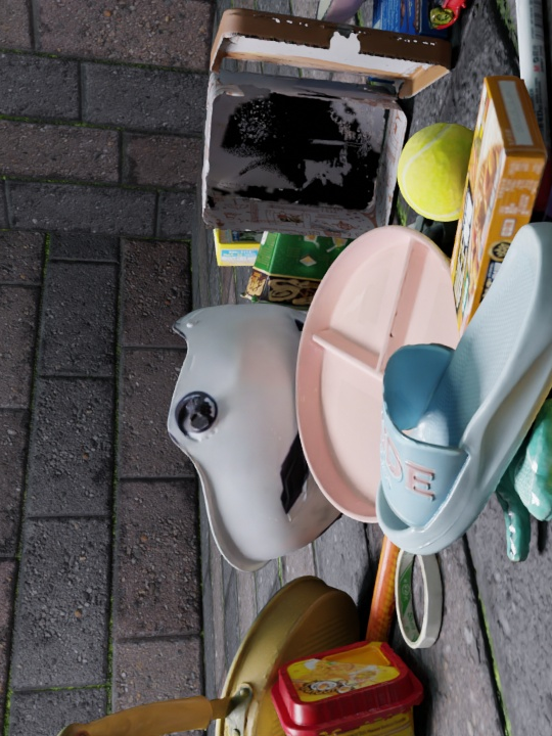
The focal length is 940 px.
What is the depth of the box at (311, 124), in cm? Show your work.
Opposite edges: (208, 66), (451, 66)
Actual size ≈ 21.0 cm
Apparent size = 451 - 208 = 243 px
Depth = focal length × actual size / apparent size = 940 × 21.0 / 243 = 81.2 cm
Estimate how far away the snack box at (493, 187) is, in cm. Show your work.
Opposite edges: (508, 75), (461, 330)
Actual size ≈ 15.8 cm
Apparent size = √((508 - 461)² + (330 - 75)²) = 259 px
Depth = focal length × actual size / apparent size = 940 × 15.8 / 259 = 57.3 cm
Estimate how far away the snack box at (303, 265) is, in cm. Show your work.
Opposite edges: (243, 296), (351, 240)
Actual size ≈ 13.1 cm
Apparent size = √((351 - 243)² + (296 - 240)²) = 122 px
Depth = focal length × actual size / apparent size = 940 × 13.1 / 122 = 100.9 cm
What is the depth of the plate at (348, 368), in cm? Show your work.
Opposite edges: (430, 239), (317, 486)
Actual size ≈ 21.1 cm
Apparent size = √((430 - 317)² + (486 - 239)²) = 272 px
Depth = focal length × actual size / apparent size = 940 × 21.1 / 272 = 72.9 cm
